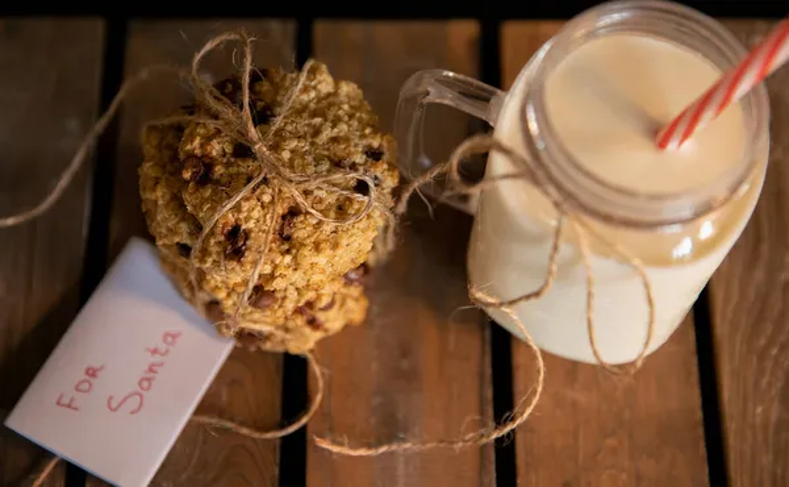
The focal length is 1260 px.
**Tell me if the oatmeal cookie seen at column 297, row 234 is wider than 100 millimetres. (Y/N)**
N

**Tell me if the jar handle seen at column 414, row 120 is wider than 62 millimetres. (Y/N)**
N

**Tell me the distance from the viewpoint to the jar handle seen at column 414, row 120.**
392 millimetres

